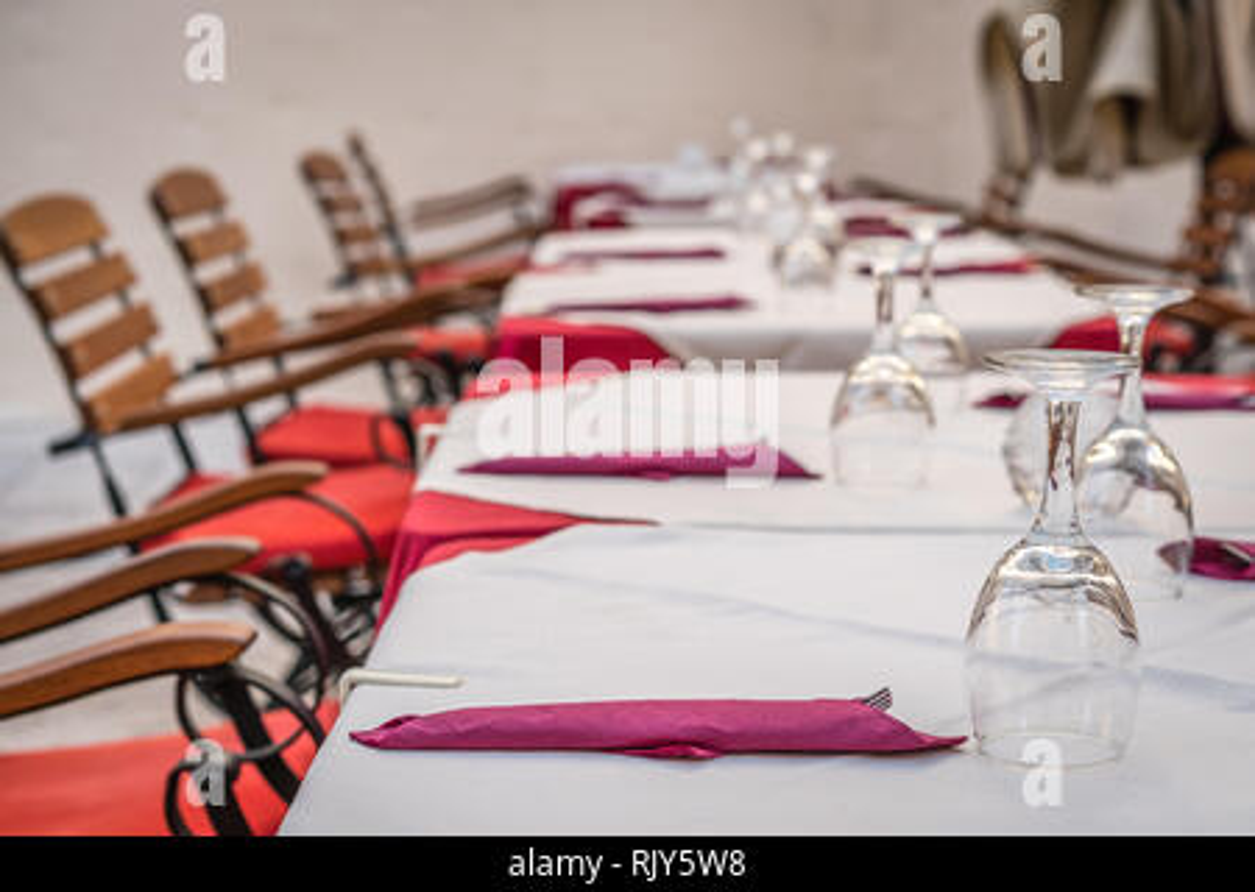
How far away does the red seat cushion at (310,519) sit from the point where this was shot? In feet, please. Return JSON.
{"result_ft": 7.5}
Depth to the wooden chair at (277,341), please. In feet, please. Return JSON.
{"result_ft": 8.9}
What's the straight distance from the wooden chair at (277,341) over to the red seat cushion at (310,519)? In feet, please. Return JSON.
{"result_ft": 1.6}
